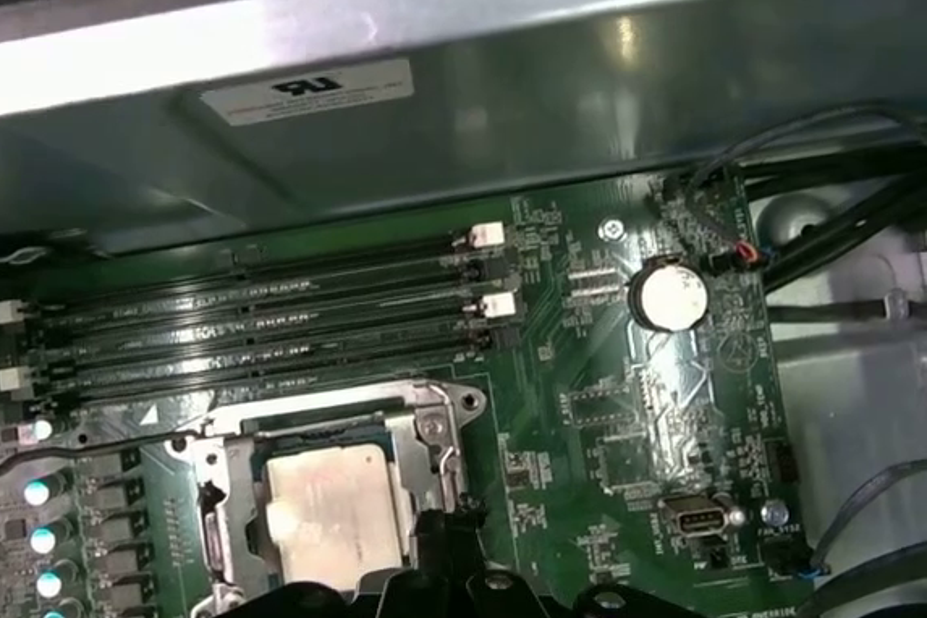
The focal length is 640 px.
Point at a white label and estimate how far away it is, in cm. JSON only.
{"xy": [338, 88], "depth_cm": 9.6}
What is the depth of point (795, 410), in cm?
21.5
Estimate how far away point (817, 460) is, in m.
0.213
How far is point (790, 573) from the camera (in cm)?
19.1
